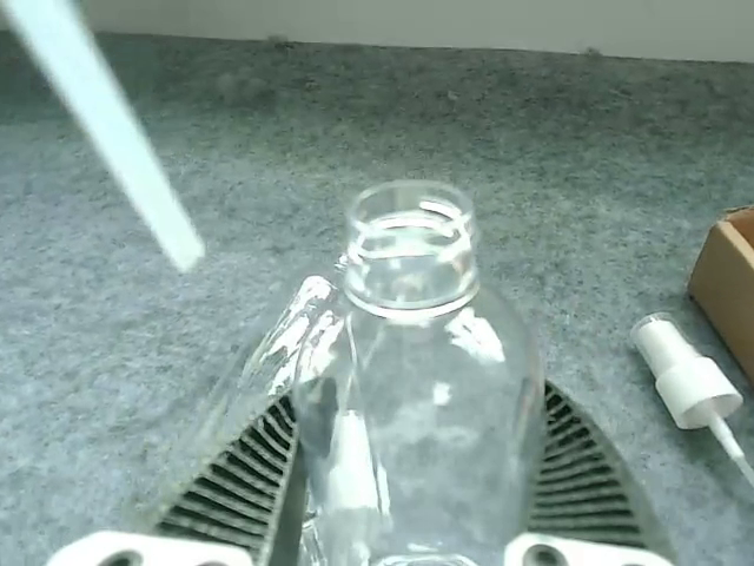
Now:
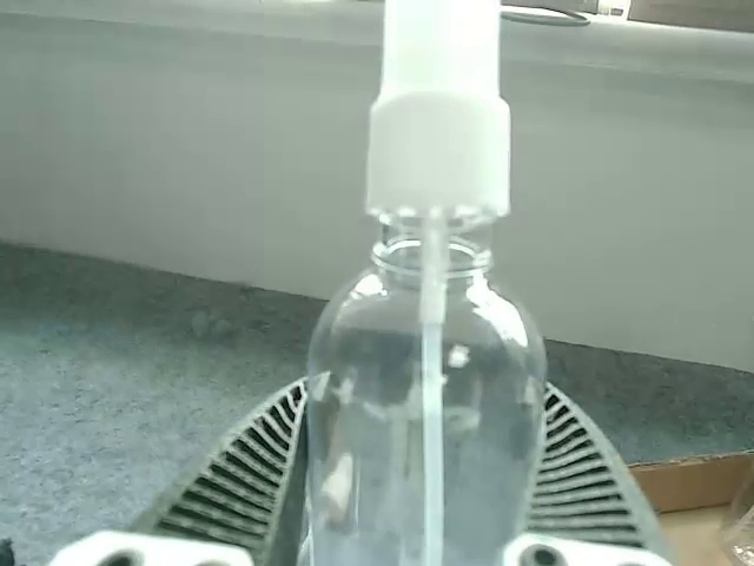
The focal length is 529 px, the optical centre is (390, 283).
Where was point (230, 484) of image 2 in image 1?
on the gripper
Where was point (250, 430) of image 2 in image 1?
on the gripper
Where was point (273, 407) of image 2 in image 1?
on the gripper
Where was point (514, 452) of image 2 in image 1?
moved
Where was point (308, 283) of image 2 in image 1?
[356, 25]
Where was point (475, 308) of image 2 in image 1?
moved
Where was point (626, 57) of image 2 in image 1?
out of view
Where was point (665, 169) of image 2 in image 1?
out of view
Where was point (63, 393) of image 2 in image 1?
[86, 177]
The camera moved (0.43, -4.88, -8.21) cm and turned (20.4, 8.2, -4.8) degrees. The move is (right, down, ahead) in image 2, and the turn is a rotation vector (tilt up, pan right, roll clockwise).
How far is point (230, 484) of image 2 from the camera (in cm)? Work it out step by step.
Same point in image 1: it moves with the camera, so can't triangulate
Estimated depth ≈ 9.2 cm
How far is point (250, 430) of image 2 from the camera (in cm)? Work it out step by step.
Same point in image 1: it moves with the camera, so can't triangulate
Estimated depth ≈ 10.4 cm
